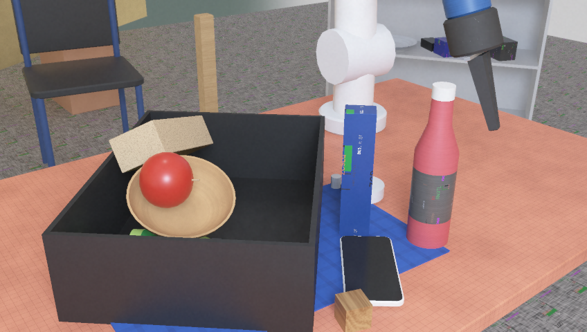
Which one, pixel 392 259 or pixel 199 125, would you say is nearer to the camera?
pixel 392 259

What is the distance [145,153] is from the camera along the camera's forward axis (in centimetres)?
83.2

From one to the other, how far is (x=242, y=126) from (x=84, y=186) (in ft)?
1.050

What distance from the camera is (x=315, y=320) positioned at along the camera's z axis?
2.375 feet

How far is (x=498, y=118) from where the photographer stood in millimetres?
977

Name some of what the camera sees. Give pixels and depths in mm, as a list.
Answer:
- bowl (194,211): 835 mm
- bottle (434,173): 812 mm
- phone (371,269): 801 mm
- box (357,169): 843 mm

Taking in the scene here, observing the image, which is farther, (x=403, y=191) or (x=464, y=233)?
(x=403, y=191)

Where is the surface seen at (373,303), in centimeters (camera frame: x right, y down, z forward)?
(9.7, 16.7, 74.1)

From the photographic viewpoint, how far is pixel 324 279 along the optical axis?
79.5cm

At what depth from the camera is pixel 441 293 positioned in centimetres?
77.2

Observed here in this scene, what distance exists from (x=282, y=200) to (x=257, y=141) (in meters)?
0.117

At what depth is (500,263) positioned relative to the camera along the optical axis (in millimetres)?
833

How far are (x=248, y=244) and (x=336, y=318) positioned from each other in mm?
154

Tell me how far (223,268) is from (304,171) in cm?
40.4

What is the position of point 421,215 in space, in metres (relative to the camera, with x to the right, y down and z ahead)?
(0.177, 0.069, 0.845)

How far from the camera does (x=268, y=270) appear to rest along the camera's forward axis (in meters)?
0.667

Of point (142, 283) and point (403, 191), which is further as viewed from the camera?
point (403, 191)

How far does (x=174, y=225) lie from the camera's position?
0.813 metres
